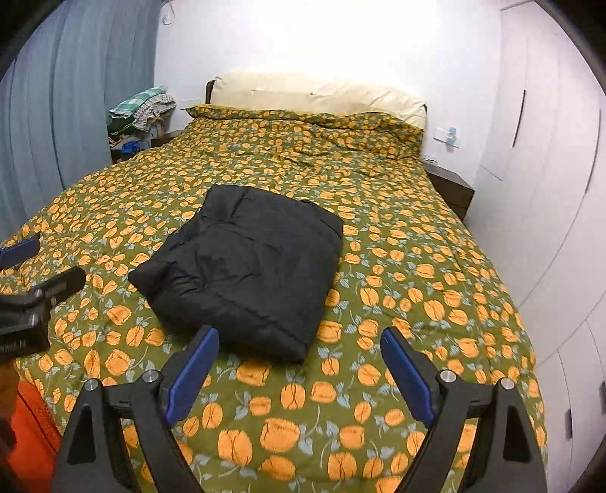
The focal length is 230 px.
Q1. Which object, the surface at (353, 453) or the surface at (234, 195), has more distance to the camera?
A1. surface at (234, 195)

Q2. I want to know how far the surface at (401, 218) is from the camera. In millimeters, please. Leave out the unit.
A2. 694

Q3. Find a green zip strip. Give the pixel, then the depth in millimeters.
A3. No green zip strip in view.

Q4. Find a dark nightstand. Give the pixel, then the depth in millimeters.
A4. (452, 189), 1262 mm

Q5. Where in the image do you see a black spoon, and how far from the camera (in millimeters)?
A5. Not visible.

